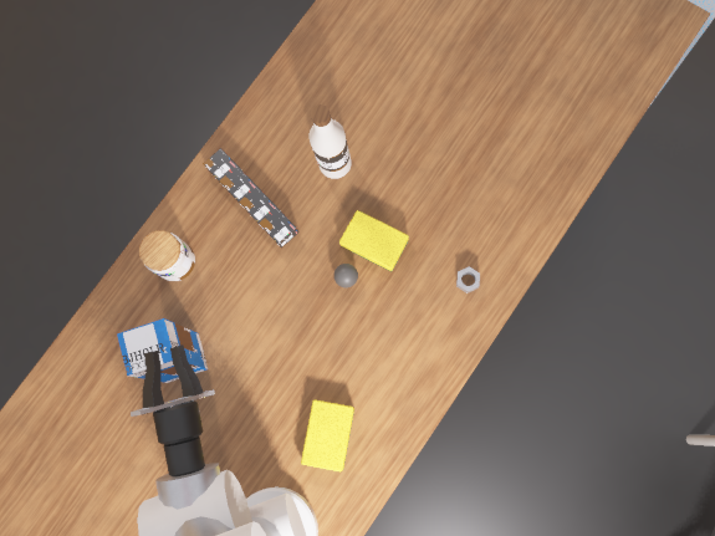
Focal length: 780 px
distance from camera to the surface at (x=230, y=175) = 5 feet
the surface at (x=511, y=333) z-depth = 7 feet
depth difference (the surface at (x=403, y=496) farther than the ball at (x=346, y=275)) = 3 feet
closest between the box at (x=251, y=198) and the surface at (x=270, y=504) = the surface at (x=270, y=504)
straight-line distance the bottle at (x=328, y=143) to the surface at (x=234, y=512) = 2 feet
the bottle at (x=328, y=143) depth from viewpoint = 4 feet
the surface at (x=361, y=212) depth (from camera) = 5 feet
